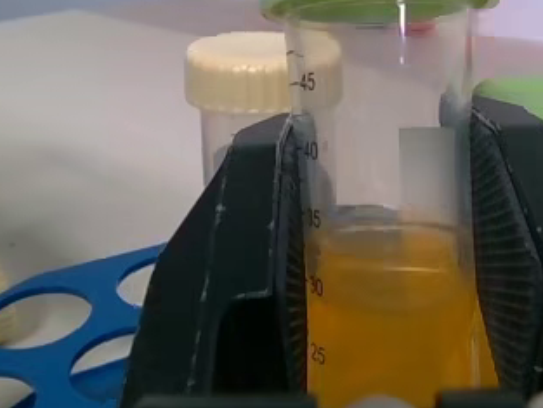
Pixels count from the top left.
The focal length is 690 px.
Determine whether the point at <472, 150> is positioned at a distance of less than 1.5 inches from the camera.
No
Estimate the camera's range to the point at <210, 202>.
~3.1 inches
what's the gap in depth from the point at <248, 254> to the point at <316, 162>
~0.9 inches
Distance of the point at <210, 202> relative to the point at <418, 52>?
~1.3 inches
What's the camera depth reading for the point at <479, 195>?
~3.6 inches
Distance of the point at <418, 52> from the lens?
~3.4 inches
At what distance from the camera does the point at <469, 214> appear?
~3.7 inches
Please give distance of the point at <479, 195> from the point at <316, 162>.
~0.9 inches
